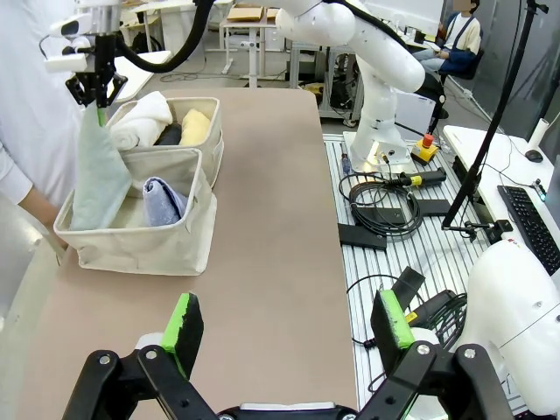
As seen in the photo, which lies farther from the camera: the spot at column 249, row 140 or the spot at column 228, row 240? spot at column 249, row 140
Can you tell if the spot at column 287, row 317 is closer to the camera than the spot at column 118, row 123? Yep.
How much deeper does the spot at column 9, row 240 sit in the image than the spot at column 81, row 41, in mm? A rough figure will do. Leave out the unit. 1194
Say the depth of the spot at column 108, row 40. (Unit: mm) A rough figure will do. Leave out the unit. 426
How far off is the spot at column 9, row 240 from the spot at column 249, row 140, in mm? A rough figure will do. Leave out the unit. 1913
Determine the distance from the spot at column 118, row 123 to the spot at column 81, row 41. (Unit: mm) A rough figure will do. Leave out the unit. 261
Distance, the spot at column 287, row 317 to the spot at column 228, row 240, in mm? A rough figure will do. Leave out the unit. 202
